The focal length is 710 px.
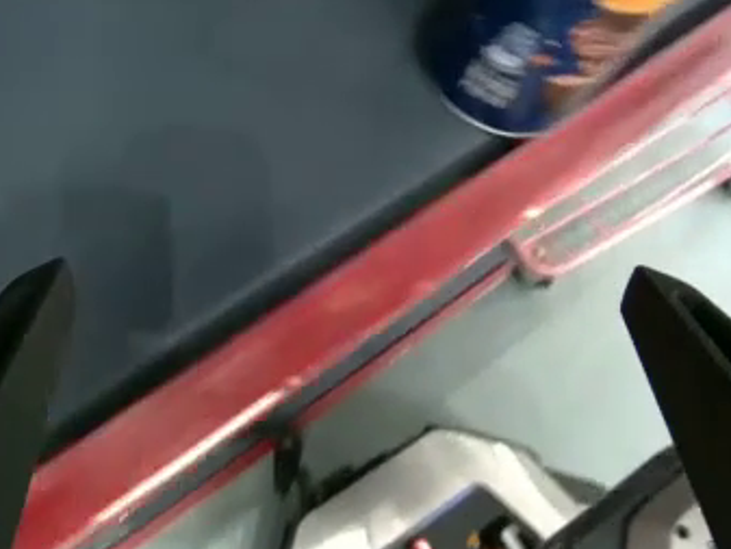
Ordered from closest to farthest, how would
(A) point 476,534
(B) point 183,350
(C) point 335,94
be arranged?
1. (B) point 183,350
2. (C) point 335,94
3. (A) point 476,534

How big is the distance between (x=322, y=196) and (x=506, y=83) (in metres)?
0.071

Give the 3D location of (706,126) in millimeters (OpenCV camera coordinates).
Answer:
(641, -276, 1429)

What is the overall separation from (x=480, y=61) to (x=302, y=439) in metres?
0.934

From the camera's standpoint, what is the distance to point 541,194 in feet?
0.941

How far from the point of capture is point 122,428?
0.656 feet

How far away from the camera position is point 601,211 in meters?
1.431

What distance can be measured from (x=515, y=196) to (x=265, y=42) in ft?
0.351

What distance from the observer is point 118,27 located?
0.788 feet

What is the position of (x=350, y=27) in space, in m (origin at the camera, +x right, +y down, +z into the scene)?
(-0.006, -0.089, 0.263)

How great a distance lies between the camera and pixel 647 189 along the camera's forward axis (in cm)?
146.5

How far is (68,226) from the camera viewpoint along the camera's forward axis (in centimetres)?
21.2

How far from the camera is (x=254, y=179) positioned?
23.3 cm

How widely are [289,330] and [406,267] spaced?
51 mm

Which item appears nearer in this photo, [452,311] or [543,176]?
[543,176]

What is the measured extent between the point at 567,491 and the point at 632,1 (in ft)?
3.231

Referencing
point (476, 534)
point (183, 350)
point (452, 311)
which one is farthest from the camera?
point (452, 311)

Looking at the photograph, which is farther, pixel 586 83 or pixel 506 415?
pixel 506 415

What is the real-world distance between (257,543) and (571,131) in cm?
89.8

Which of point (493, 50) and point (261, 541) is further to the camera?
point (261, 541)

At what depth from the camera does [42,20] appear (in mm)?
234

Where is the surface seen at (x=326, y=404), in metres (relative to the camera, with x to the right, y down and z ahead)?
(-0.064, 0.207, 1.105)

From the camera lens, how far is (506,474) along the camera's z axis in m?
1.043
